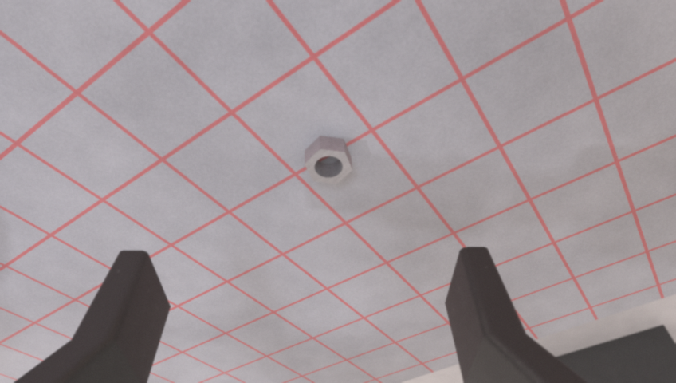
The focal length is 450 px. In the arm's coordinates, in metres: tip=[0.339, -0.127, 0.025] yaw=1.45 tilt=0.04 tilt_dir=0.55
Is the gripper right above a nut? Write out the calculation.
Nut: at (328, 169)
Going straight down, the gripper lands at: (308, 164)
Gap right in the image ≈ 0.007 m
Gap up in the image ≈ 0.001 m
Image right, in the arm's axes = (cos(yaw), sin(yaw)) = (cos(1.45), sin(1.45)) = (0.121, 0.993)
Image up, in the arm's axes = (-sin(yaw), cos(yaw)) = (-0.993, 0.121)
Move = gap right * image right + gap up * image up = 0.007 * (0.121, 0.993) + 0.001 * (-0.993, 0.121) = (0.000, 0.007) m
Target = tip + move = (0.339, -0.127) + (0.000, 0.007) = (0.339, -0.120) m
Length of the move = sqrt(0.000^2 + 0.007^2) = 0.007 m
Lined up (within 0.02 m)? 0.007 < 0.02, so yes
